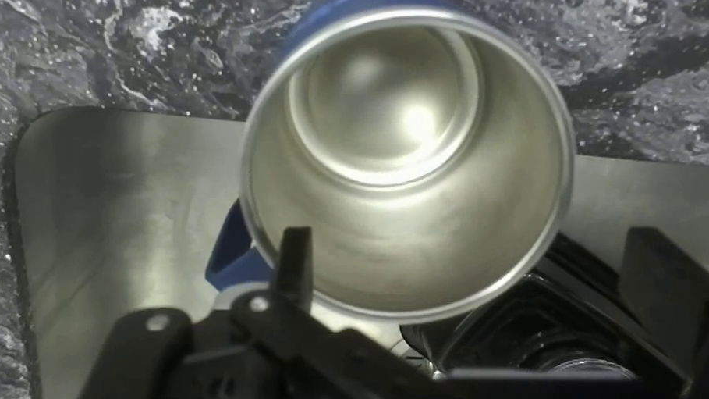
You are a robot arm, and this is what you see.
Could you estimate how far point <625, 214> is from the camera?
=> The image puts point <625, 214> at a depth of 16.5 inches.
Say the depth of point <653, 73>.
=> The estimated depth of point <653, 73> from the camera is 9.2 inches.
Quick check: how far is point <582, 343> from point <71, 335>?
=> The distance separating point <582, 343> and point <71, 335> is roughly 13.5 inches.
